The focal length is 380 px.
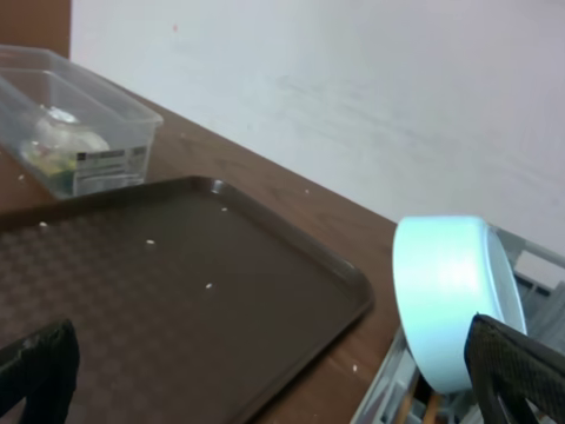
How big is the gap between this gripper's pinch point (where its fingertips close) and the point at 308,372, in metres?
0.24

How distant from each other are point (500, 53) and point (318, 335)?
0.43 meters

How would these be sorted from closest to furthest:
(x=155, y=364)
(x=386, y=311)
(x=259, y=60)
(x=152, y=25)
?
(x=155, y=364) → (x=386, y=311) → (x=259, y=60) → (x=152, y=25)

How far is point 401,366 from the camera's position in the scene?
8.50 inches

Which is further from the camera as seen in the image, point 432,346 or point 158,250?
point 158,250

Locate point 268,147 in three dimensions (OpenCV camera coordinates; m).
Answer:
(-0.026, -0.120, 0.717)

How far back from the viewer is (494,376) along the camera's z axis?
83 mm

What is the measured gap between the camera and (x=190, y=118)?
31.30 inches

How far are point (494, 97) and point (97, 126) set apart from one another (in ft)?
1.64

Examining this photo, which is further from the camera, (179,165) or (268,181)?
(268,181)

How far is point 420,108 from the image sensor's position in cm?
56.6

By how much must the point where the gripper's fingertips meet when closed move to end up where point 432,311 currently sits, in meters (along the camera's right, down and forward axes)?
(0.086, 0.021, 0.118)

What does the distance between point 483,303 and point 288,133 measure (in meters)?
0.53

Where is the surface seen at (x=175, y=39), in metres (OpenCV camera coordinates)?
(-0.215, -0.348, 0.760)

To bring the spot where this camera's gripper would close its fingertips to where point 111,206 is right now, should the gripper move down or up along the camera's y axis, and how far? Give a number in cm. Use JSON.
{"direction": "up", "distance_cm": 4.0}

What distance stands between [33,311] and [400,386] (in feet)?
0.88

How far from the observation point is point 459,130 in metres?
0.55

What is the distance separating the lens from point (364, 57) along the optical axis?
588mm

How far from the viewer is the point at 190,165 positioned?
60.5cm

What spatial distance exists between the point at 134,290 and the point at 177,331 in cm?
6.0

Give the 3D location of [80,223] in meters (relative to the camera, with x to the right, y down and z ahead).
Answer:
(-0.214, 0.012, 0.398)

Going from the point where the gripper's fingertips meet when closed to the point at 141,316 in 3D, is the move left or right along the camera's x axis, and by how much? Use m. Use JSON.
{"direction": "left", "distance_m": 0.114}

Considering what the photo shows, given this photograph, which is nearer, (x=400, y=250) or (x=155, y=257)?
(x=400, y=250)

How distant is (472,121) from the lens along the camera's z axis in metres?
0.54

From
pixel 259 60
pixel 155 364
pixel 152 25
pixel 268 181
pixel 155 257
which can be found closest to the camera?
pixel 155 364

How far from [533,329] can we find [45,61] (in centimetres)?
77.0

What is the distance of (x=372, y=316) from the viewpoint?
1.331 ft
